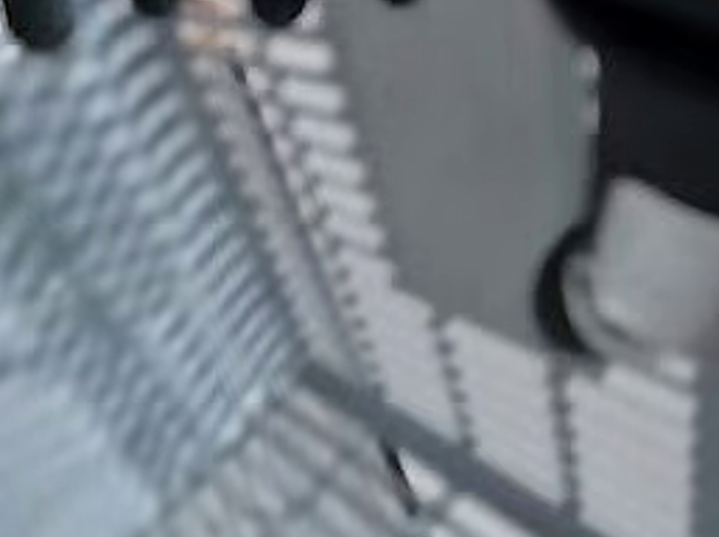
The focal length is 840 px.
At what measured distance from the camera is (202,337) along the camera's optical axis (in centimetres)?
34.6

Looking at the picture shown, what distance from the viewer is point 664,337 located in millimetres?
124

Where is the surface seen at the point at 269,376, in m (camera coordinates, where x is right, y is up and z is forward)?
(-0.041, -0.048, 0.383)

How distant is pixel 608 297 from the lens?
121mm

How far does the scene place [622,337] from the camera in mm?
129

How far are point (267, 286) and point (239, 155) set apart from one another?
0.066m

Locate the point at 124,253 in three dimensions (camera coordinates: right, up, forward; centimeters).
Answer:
(-8.9, 0.6, 31.0)

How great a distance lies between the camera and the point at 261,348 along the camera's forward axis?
0.371m

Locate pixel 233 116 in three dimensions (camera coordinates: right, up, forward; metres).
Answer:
(-0.047, 0.057, 0.310)

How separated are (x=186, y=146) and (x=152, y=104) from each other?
0.076ft

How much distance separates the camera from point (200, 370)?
351 mm

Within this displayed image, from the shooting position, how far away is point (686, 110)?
0.086 metres

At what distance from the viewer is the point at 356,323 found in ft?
1.106

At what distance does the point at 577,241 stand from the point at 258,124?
18.5cm

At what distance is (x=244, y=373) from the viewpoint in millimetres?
367
